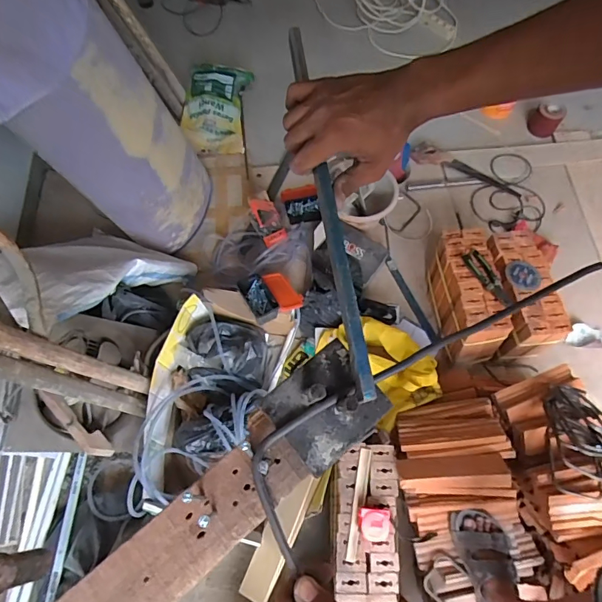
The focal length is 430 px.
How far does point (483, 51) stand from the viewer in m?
0.353

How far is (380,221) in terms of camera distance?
5.090ft

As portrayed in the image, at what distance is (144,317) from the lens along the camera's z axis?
4.237 feet

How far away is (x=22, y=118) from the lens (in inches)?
38.28

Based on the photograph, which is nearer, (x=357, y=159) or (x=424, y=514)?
(x=357, y=159)

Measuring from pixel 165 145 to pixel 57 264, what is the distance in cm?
47.1

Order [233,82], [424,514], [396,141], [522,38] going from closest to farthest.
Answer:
1. [522,38]
2. [396,141]
3. [424,514]
4. [233,82]

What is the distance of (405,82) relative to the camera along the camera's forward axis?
1.265 feet

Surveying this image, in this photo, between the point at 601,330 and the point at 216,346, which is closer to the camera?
the point at 216,346

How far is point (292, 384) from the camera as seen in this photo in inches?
14.79

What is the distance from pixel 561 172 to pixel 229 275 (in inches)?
53.06

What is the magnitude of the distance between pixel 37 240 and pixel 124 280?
0.798 metres

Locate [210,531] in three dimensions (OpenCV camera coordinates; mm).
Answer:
(-70, 178, 336)

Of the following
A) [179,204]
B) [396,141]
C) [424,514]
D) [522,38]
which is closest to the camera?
[522,38]

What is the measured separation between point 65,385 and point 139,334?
0.407 metres

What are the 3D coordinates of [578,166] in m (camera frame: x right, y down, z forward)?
(1.085, -0.526, 1.699)

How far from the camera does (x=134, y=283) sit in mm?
1247

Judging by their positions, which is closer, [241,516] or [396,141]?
[241,516]

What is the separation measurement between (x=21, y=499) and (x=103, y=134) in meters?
0.996

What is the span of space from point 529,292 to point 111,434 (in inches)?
48.11

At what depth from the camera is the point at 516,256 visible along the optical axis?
127.6cm

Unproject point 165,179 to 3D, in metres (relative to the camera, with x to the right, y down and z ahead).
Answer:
(-0.407, -0.365, 1.307)

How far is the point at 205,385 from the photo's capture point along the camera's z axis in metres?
1.160
